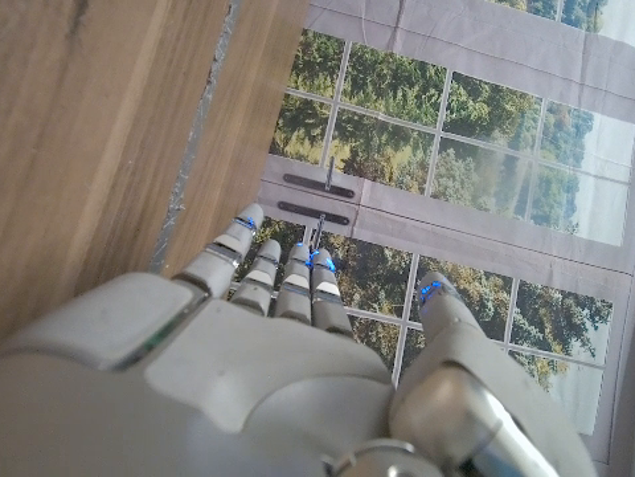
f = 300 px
Could you estimate how far pixel <622, 89> is from the camera, in inches? Roughly is fine. -> 22 inches
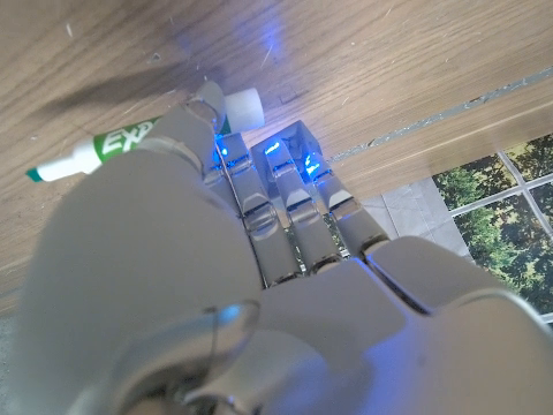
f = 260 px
Could you estimate how far pixel <177, 25> is from the camera, in inches? Roughly is fine. -> 5 inches
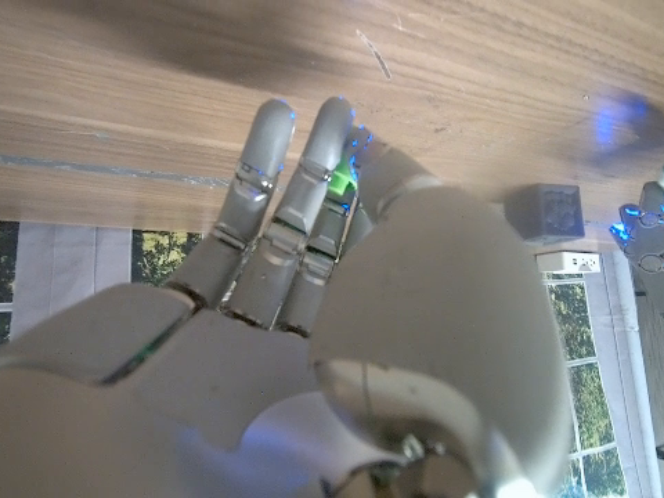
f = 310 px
Could you estimate how far pixel <157, 155> is from the camera, in inches? Roughly is fine. -> 10 inches
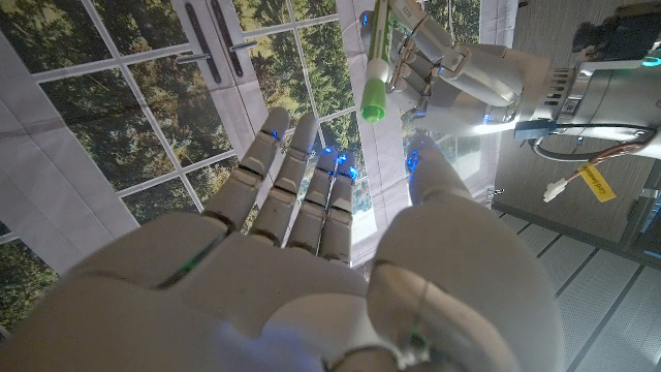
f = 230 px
Could you estimate how far pixel <214, 60> is from the camera, in inches? Roughly is fine. -> 18 inches
